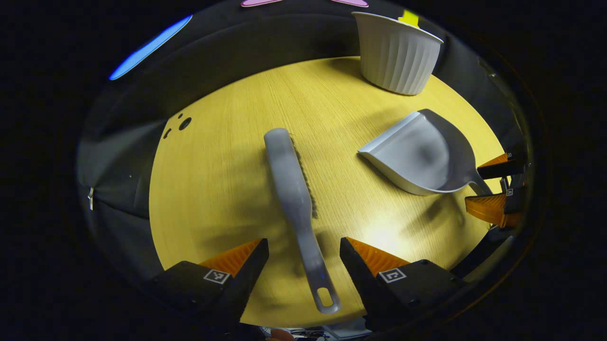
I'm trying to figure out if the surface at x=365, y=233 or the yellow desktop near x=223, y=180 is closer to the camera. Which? surface at x=365, y=233
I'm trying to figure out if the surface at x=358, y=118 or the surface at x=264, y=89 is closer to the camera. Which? surface at x=358, y=118
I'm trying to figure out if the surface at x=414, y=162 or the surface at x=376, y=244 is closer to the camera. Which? surface at x=376, y=244
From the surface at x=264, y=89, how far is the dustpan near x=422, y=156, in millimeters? 339
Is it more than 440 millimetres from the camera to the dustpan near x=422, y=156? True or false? false
